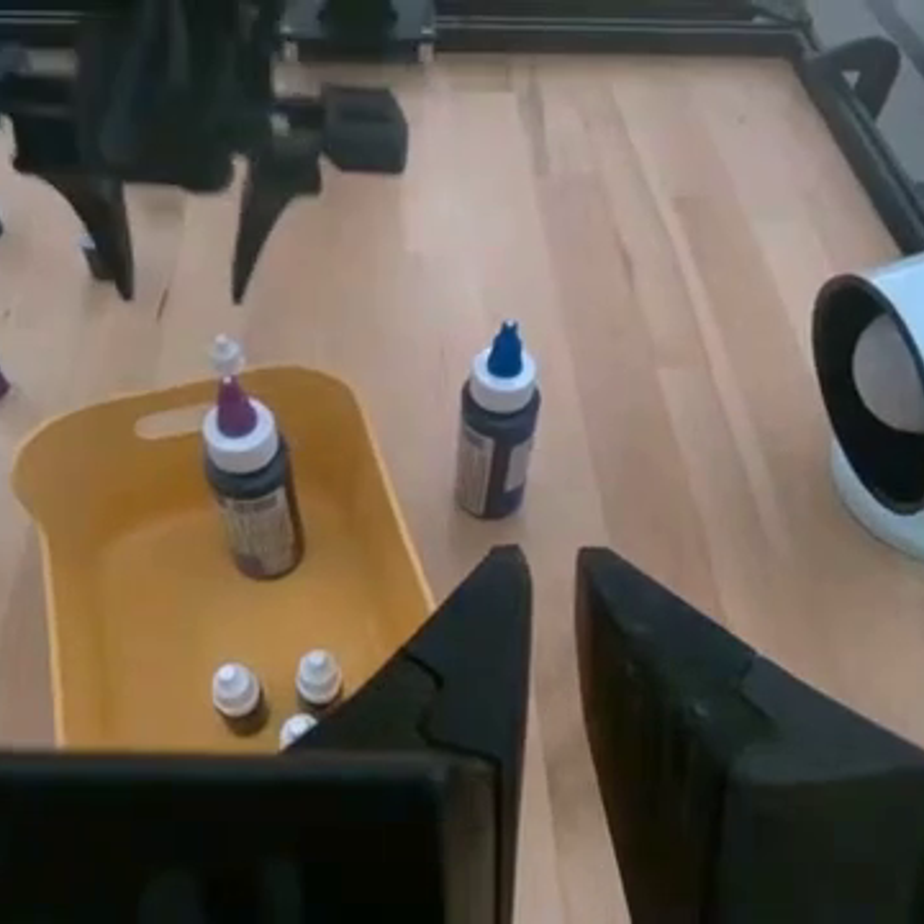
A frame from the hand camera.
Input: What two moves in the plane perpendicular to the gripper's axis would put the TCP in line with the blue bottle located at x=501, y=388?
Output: Shift 0.6 cm to the right and 3.9 cm down.
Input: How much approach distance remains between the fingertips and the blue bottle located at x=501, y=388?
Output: Something like 24.0 cm.
